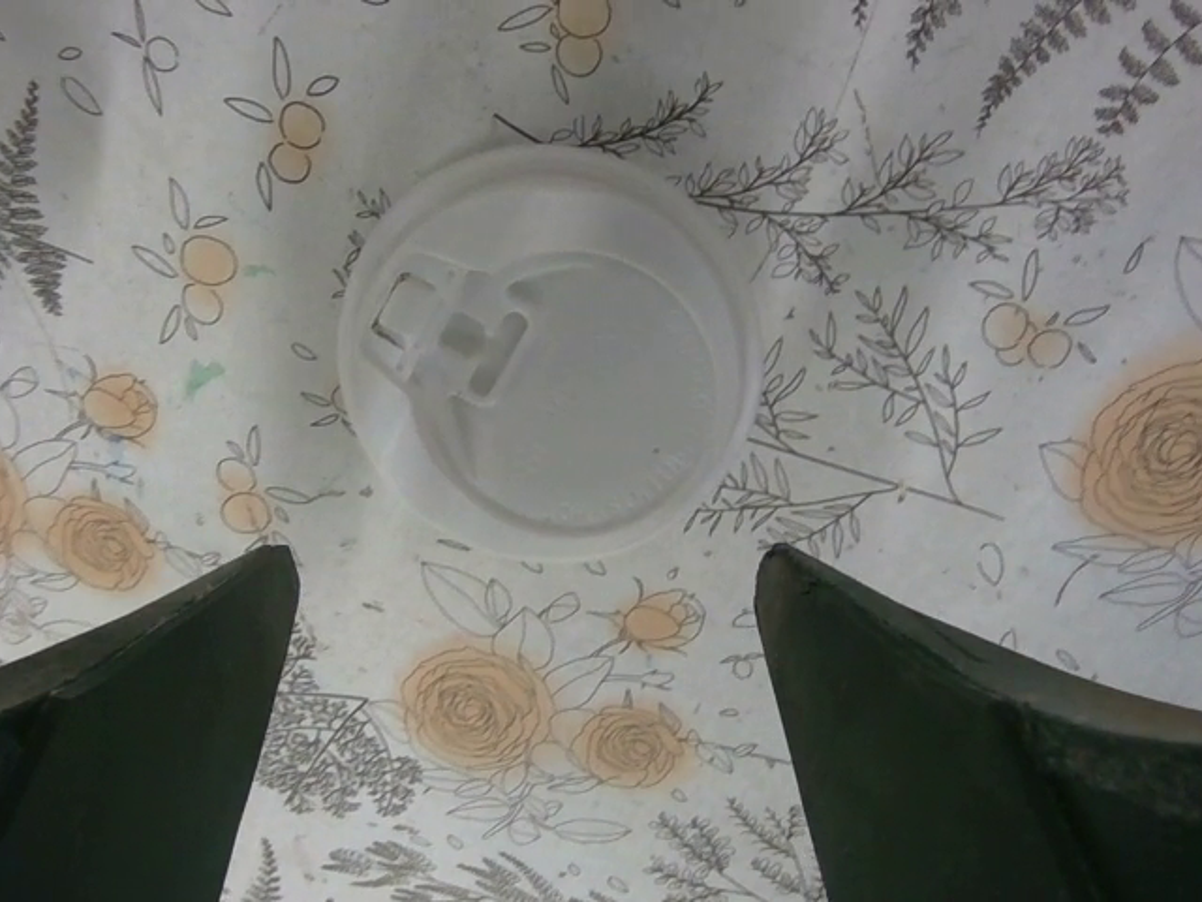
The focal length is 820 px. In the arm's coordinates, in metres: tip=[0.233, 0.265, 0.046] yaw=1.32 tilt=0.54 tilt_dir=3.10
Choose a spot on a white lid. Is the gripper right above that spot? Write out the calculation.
White lid: at (554, 356)
Where the gripper would land: (540, 498)
Gap right in the picture ≈ 0.002 m
Gap up in the picture ≈ 0.029 m
Picture right, in the arm's axes = (cos(yaw), sin(yaw)) = (cos(1.32), sin(1.32)) = (0.248, 0.969)
Picture up, in the arm's axes = (-sin(yaw), cos(yaw)) = (-0.969, 0.248)
Move = gap right × picture right + gap up × picture up = 0.002 × (0.248, 0.969) + 0.029 × (-0.969, 0.248) = (-0.028, 0.009) m
Target = tip + move = (0.233, 0.265) + (-0.028, 0.009) = (0.205, 0.274) m
Distance to move = √((-0.028)² + 0.009²) = 0.029 m
Lined up (within 0.02 m)? 0.029 ≥ 0.02, so no
